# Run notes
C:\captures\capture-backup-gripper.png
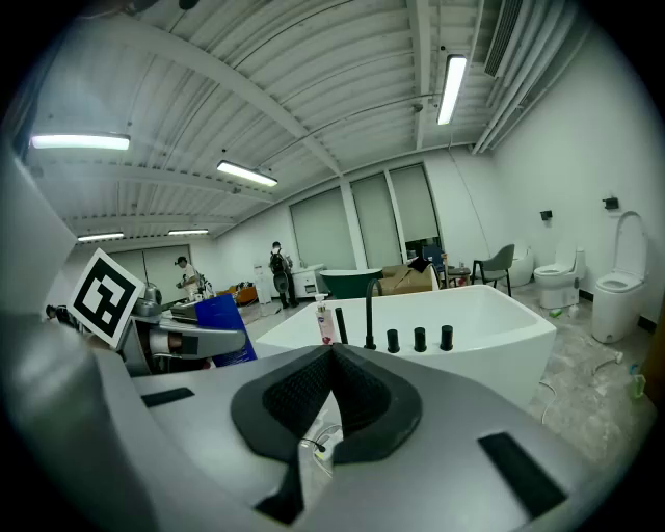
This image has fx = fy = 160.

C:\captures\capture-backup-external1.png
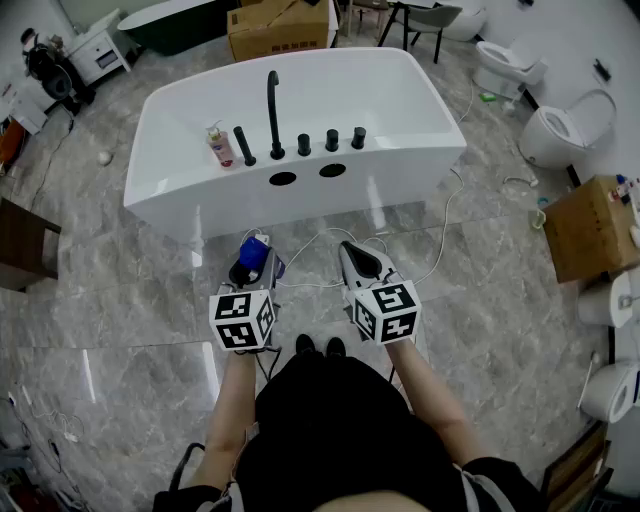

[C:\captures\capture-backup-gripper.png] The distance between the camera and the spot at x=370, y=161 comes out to 2.82 m.
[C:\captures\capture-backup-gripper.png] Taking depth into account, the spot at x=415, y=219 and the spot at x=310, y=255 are 2.59 m apart.
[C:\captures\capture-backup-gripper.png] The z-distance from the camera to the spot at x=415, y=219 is 2.95 m.
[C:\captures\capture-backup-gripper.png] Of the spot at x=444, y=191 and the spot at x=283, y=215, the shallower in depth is the spot at x=444, y=191.
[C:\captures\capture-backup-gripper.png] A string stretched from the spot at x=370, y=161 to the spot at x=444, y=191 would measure 1.59 m.
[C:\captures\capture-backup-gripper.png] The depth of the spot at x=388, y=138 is 2.35 m.
